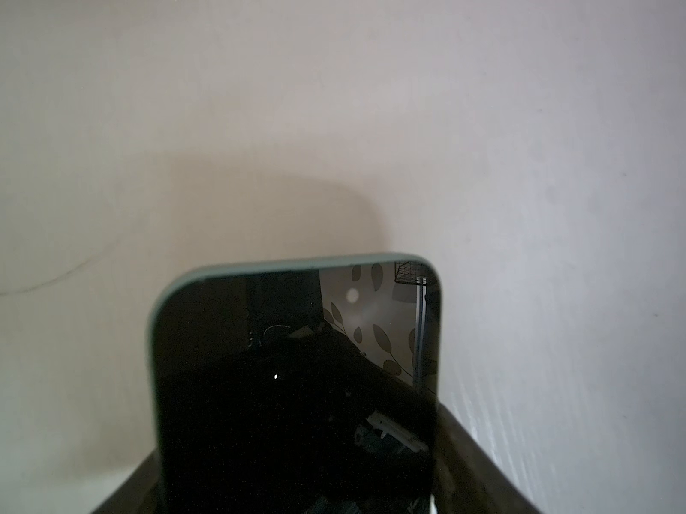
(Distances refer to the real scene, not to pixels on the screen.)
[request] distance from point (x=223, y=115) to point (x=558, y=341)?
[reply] About 5.3in, straight-line.
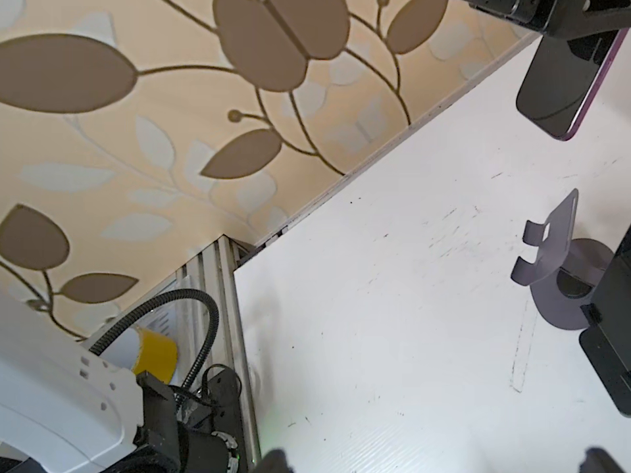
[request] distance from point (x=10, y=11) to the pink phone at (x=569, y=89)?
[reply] About 19.9in, straight-line.
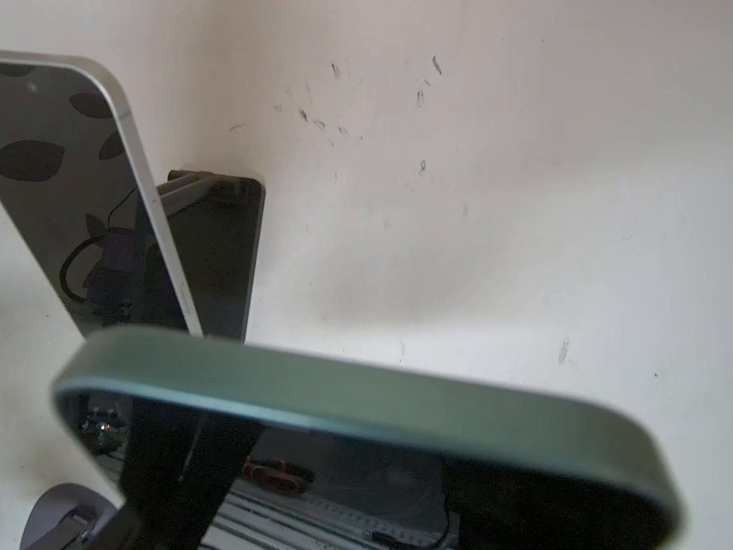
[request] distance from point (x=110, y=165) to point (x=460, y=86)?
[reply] About 8.9in, straight-line.
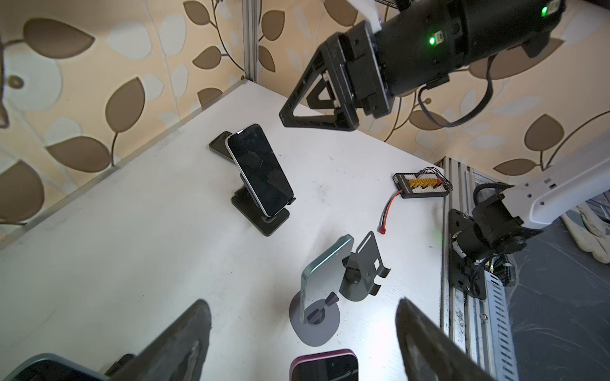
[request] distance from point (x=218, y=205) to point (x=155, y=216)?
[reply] About 4.4in, straight-line.
